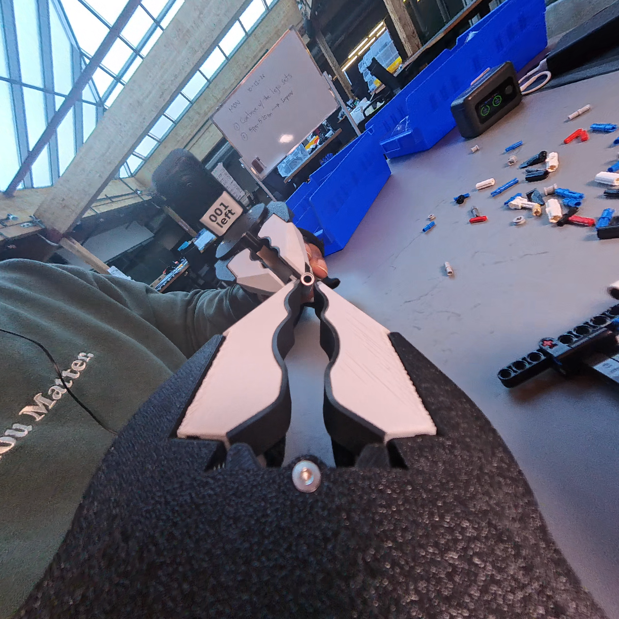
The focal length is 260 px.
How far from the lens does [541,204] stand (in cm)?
21.7

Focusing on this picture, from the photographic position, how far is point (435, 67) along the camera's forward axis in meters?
0.63

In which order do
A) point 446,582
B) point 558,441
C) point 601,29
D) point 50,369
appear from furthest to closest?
point 601,29 → point 50,369 → point 558,441 → point 446,582

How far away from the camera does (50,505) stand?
0.18m

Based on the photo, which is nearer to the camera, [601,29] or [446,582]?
[446,582]

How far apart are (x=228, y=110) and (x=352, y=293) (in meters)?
2.48

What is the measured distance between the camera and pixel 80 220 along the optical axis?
4894 mm

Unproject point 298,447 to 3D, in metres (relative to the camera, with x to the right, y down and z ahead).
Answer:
(-0.009, 0.113, 0.212)

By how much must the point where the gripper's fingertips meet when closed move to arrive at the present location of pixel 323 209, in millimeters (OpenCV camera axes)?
(22, -148, 267)

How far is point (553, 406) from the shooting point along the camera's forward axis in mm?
125

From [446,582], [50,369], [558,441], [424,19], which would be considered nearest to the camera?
[446,582]

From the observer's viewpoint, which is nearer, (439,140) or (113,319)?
(113,319)

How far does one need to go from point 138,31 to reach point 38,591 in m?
7.13

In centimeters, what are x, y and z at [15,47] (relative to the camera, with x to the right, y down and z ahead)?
(-416.9, -372.1, 368.4)

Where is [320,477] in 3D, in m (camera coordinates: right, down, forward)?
(0.002, 0.034, 0.052)

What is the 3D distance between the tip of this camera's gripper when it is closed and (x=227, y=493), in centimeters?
11.6

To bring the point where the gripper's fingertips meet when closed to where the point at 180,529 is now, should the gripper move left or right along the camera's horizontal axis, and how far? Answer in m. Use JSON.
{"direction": "left", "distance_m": 0.022}

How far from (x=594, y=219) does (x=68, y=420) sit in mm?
435

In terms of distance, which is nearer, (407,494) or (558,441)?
(407,494)

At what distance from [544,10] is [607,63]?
277 millimetres

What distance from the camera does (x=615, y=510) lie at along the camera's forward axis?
0.09 m

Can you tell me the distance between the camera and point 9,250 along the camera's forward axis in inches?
175.71

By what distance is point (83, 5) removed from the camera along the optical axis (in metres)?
3.92

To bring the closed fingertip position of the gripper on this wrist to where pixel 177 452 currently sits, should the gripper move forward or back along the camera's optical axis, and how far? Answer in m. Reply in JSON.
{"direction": "back", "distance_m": 0.093}

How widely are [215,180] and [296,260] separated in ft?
0.46

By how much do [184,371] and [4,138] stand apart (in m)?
6.70

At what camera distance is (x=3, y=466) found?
181 millimetres
